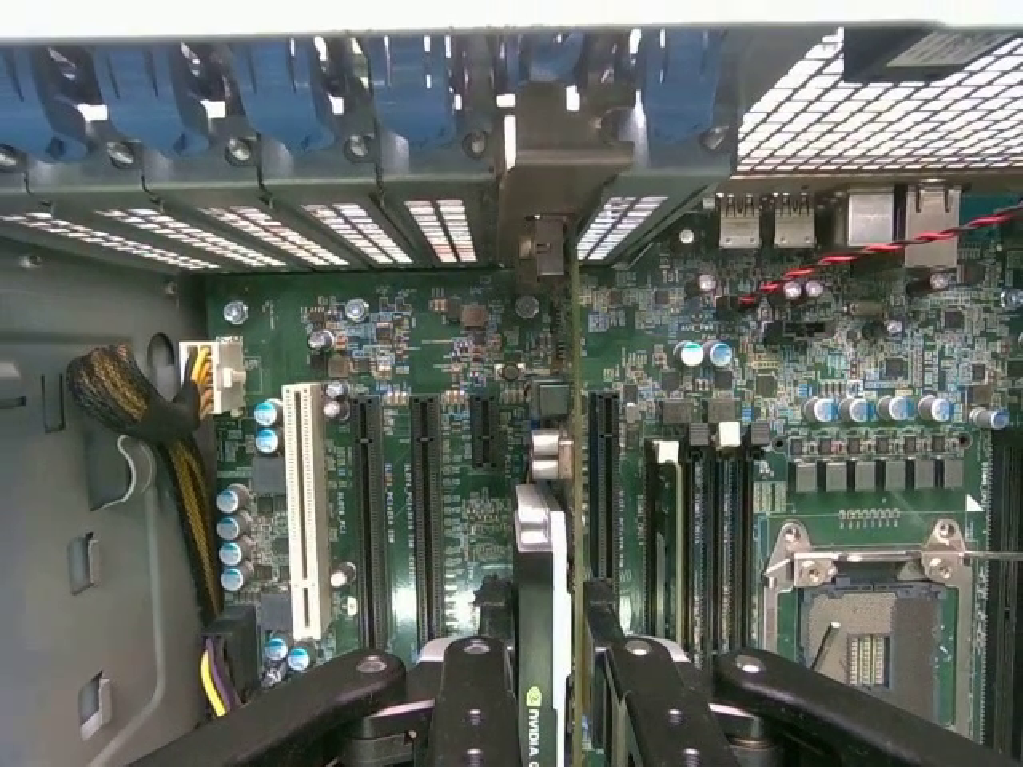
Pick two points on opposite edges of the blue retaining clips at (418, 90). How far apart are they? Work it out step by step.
Real span ≈ 1.2 cm
Endpoints: (374, 97), (448, 87)
Apparent span = √((448 − 374)² + (97 − 87)²) = 75 px
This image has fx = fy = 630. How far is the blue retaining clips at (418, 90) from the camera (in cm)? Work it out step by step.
Depth = focal length × real span ÷ apparent span = 630 × 1.2 ÷ 75 = 10.1 cm
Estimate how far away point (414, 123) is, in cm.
10.1
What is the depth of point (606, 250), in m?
0.187
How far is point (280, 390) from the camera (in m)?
0.218
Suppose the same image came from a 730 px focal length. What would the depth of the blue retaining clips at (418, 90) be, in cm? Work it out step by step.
Depth = focal length × real span ÷ apparent span = 730 × 1.2 ÷ 75 = 11.7 cm
